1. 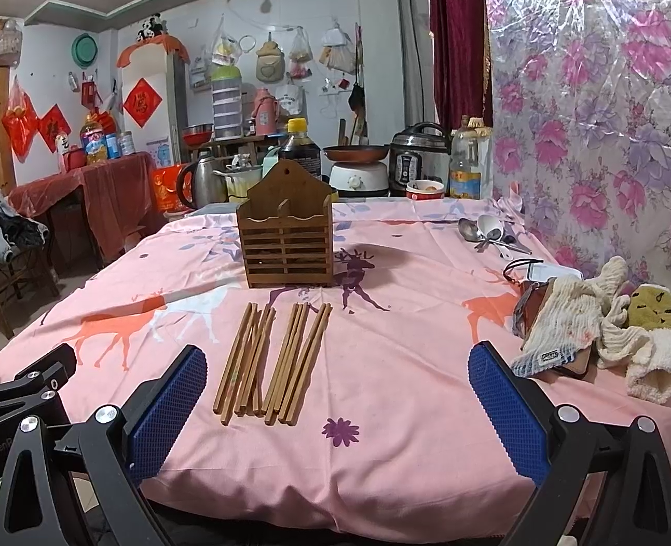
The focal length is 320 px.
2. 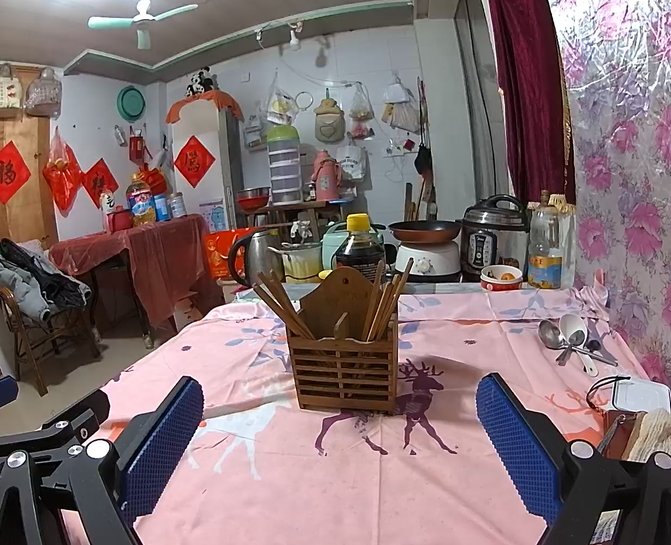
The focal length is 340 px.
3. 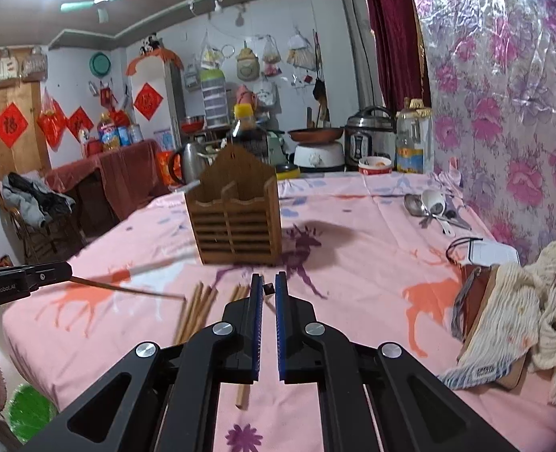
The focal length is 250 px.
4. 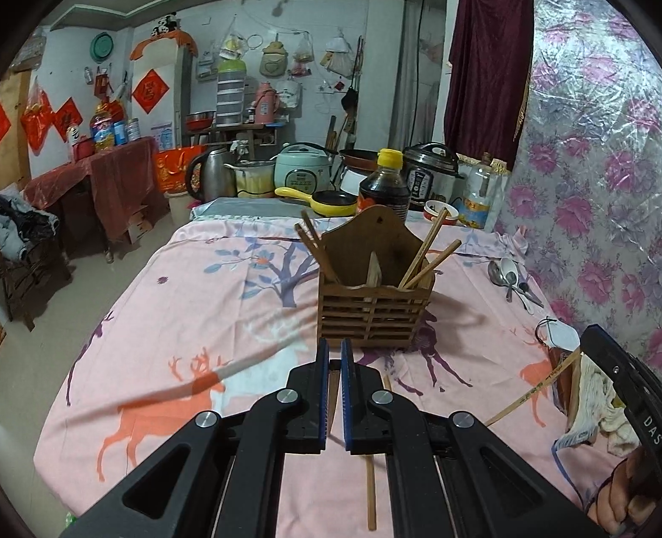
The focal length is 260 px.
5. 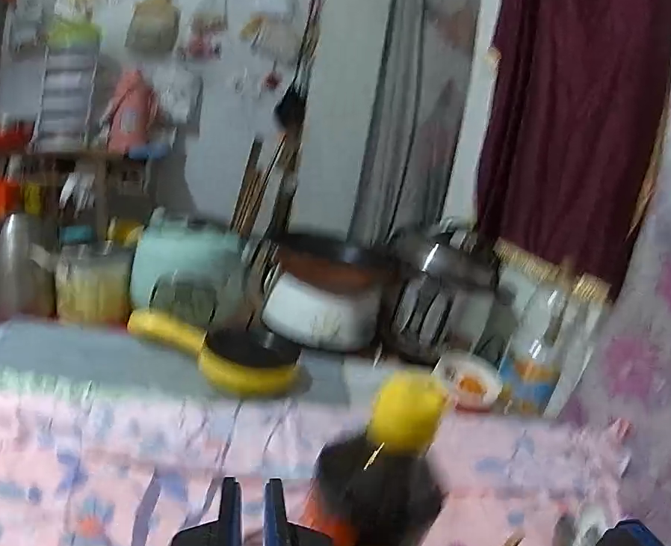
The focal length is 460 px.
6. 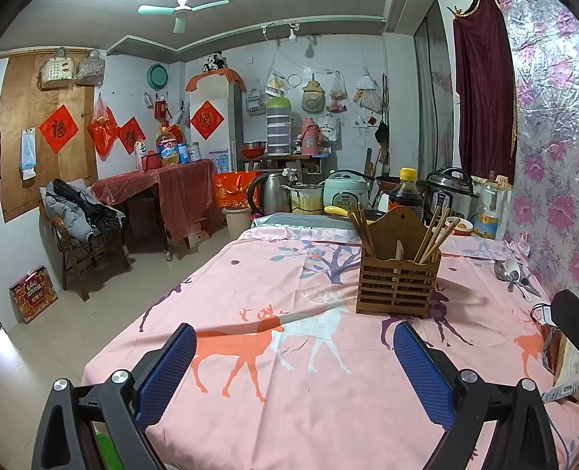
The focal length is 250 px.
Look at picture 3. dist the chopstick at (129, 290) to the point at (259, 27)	280.1 cm
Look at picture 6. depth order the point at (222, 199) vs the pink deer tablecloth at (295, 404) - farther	the point at (222, 199)
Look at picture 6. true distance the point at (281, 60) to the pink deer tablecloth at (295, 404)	302.2 cm
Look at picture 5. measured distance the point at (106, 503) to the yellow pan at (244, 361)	30.8 cm
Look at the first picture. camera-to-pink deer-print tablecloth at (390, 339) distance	38.3 cm
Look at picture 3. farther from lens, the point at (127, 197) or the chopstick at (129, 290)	the point at (127, 197)
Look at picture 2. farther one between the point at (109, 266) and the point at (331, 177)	the point at (331, 177)
